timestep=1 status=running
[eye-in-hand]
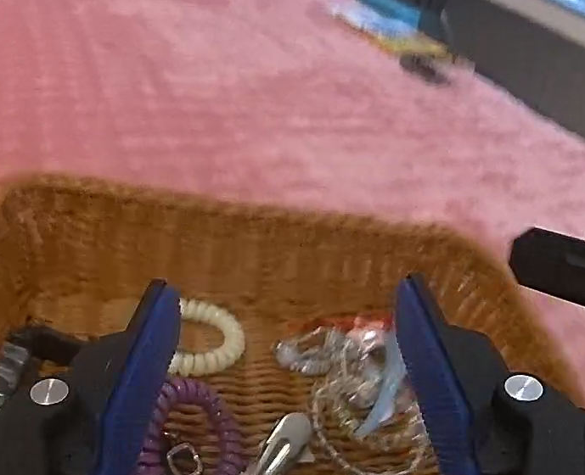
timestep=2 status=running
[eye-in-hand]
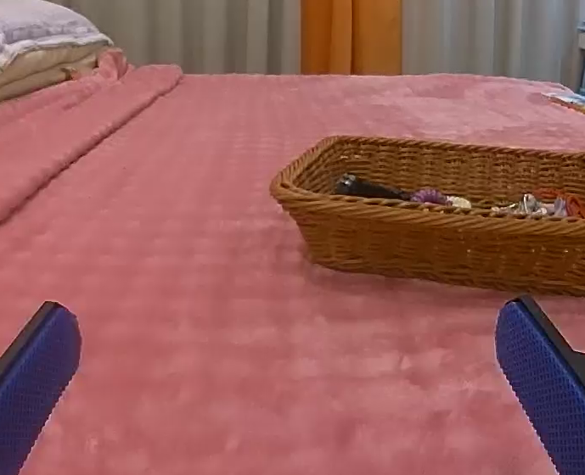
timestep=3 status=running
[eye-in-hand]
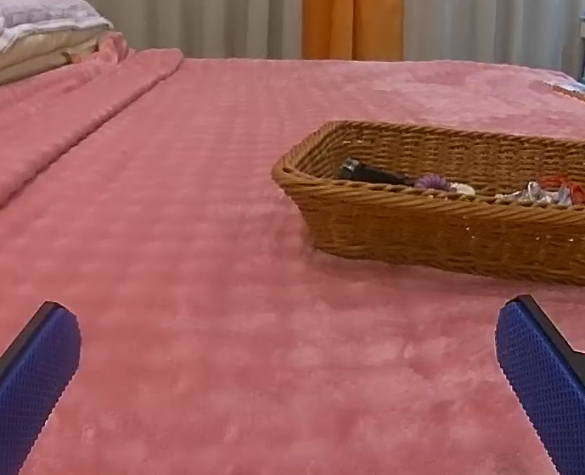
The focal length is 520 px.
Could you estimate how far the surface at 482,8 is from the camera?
About 194.1 centimeters
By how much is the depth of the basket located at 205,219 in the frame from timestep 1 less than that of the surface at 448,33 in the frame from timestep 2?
171.6 centimeters
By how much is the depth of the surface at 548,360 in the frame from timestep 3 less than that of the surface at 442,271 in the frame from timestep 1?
21.6 centimeters
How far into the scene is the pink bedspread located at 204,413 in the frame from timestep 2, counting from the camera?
About 23.4 centimeters
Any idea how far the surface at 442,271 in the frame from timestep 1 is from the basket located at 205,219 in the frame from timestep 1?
About 14.2 centimeters
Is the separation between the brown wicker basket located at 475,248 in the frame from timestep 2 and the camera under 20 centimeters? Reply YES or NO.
NO
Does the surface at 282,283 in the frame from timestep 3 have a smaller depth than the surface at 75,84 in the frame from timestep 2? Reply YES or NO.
YES
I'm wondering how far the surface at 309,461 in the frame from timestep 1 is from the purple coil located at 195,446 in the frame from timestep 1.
About 4.9 centimeters
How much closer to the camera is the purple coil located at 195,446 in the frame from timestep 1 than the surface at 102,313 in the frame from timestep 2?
10.7 centimeters
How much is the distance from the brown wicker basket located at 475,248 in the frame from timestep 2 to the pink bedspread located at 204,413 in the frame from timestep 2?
About 19.5 centimeters
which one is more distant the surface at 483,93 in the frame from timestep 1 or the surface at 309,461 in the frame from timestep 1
The surface at 483,93 in the frame from timestep 1
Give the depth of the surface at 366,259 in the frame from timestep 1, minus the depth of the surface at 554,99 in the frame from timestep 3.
-66.8 centimeters
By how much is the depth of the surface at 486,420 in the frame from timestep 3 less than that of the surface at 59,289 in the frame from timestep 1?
4.6 centimeters
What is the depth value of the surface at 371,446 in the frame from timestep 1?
About 22.2 centimeters
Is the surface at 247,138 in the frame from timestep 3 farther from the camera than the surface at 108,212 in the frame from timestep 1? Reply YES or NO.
YES
